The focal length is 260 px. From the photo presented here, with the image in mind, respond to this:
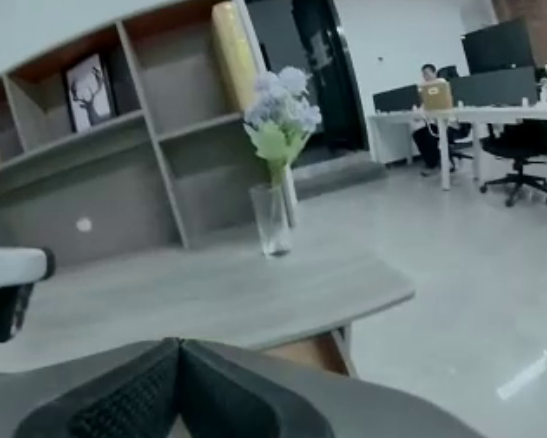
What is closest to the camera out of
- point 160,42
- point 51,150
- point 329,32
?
point 51,150

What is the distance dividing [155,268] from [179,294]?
5.82 inches

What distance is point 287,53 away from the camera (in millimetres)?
3282

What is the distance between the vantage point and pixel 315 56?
11.044 ft

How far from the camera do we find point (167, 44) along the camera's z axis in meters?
0.552

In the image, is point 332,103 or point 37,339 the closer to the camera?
point 37,339

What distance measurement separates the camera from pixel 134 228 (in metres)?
0.665

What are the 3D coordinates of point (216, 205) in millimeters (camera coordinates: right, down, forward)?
(-154, -36, 708)

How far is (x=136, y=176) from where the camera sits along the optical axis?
0.625 m

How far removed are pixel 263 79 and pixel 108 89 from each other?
383 millimetres

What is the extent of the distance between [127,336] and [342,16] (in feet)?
13.341

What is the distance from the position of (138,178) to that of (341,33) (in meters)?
3.605

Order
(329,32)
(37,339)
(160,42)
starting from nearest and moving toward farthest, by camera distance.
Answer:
1. (37,339)
2. (160,42)
3. (329,32)

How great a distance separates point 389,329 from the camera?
3.523ft

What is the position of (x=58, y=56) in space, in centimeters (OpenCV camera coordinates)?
(-46.9, -39.2, 40.7)

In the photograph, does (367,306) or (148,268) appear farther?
(148,268)

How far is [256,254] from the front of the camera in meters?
0.537

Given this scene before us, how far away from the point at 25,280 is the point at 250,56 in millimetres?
539

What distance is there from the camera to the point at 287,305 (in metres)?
0.377

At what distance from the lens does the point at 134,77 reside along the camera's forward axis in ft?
1.463

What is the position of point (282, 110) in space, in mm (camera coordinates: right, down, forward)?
(21, -178, 427)

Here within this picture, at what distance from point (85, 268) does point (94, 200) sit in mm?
198

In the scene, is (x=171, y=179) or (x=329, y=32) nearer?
(x=171, y=179)
